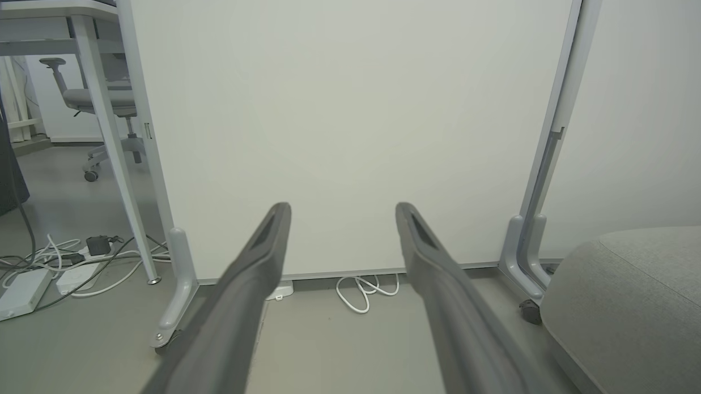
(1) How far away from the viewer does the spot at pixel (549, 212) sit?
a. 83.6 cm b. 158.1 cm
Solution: a. 83.6 cm
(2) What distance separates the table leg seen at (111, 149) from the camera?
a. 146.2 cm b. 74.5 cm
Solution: b. 74.5 cm
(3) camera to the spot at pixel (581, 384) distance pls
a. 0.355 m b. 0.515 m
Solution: b. 0.515 m
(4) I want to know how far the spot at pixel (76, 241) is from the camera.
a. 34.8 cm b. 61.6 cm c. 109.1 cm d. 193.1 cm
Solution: c. 109.1 cm
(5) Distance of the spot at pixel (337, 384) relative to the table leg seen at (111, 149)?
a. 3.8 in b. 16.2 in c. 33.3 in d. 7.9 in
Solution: c. 33.3 in
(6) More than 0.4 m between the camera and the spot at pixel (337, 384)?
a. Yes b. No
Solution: a. Yes
